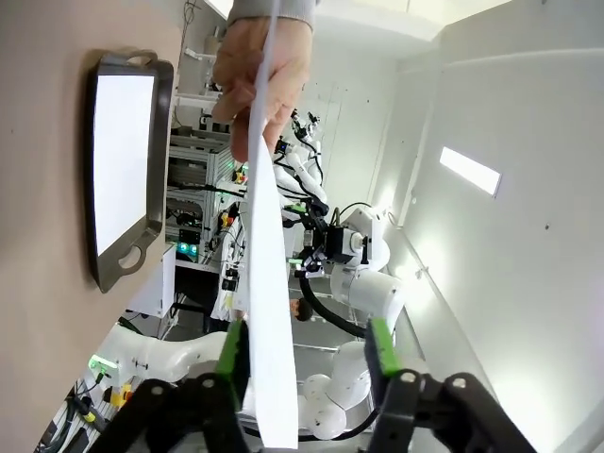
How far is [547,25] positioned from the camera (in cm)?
158.2

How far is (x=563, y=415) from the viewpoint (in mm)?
1184

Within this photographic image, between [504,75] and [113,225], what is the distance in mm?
2853

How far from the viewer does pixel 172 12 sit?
2263mm

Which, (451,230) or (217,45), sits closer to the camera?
(451,230)

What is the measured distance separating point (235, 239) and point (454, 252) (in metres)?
1.894

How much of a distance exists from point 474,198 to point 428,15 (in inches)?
90.65

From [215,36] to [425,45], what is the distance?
2709mm

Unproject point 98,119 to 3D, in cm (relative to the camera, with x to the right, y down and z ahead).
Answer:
(-30.4, -16.4, 43.4)

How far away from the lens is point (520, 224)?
195.9 cm

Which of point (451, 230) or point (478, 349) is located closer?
point (478, 349)

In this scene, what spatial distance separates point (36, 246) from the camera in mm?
345

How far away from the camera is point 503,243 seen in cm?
212.2

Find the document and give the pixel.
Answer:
[269,312]

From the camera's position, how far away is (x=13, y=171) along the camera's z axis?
11.08 inches

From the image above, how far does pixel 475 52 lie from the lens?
8.745 feet

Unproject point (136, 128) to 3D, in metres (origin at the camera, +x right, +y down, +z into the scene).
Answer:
(-0.306, -0.185, 0.570)

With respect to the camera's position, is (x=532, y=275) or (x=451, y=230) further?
(x=451, y=230)
